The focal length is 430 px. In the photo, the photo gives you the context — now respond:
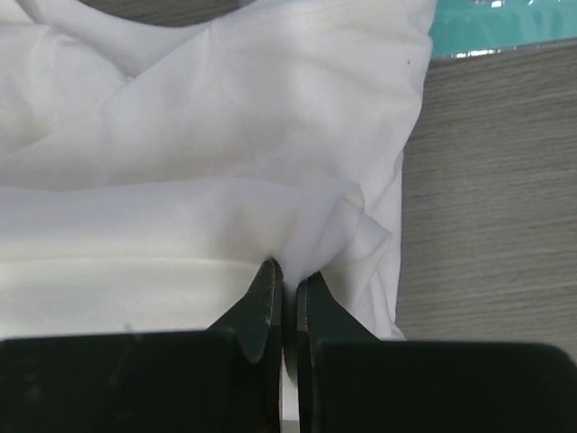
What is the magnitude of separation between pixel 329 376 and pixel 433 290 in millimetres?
182

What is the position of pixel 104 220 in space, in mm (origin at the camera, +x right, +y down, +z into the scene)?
(-68, 1, 158)

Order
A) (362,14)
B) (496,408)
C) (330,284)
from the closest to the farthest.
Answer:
(496,408) → (330,284) → (362,14)

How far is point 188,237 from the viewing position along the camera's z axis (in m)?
0.152

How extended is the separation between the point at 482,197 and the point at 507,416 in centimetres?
18.4

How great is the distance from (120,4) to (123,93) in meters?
0.048

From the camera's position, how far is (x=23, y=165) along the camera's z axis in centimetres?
20.2

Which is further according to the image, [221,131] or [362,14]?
[221,131]

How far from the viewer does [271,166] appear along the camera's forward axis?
0.182 metres

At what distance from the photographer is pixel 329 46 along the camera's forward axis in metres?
0.171

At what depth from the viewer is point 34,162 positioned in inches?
7.96

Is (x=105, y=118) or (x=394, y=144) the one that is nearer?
(x=394, y=144)

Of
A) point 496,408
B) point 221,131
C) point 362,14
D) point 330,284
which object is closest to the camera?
point 496,408

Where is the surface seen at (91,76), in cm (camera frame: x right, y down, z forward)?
(-8.9, -6.4, 19.5)

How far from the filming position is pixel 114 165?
19.8 centimetres

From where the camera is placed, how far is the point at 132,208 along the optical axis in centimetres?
16.0

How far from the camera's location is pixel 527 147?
0.189m

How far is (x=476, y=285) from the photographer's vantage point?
205 mm

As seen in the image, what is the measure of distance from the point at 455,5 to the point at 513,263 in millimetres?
121

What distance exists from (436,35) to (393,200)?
7.7 centimetres

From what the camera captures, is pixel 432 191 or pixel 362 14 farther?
pixel 432 191

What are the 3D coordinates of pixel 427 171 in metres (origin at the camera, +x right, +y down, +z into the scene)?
(0.065, -0.021, 0.198)

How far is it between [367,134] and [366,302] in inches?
2.71
